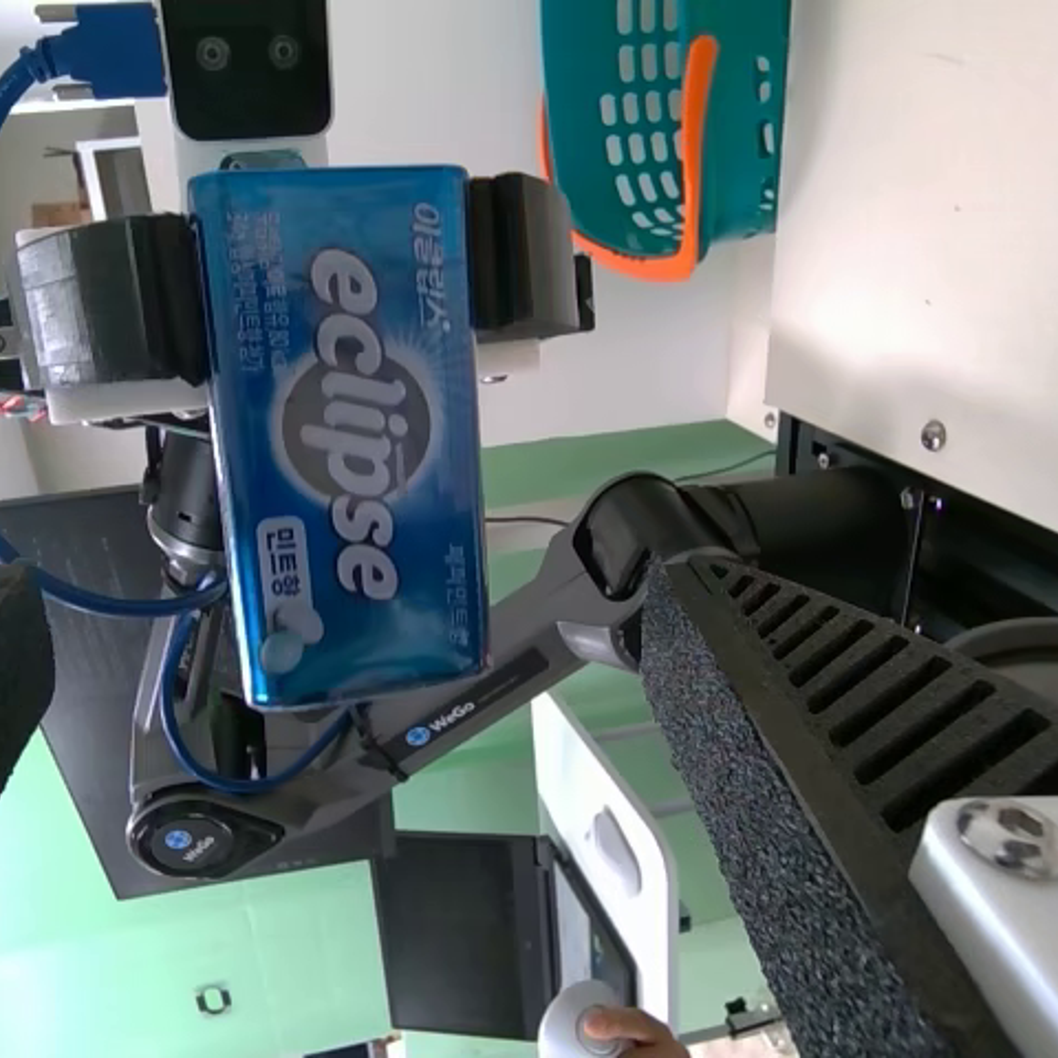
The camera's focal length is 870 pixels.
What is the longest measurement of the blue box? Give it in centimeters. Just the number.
7.7
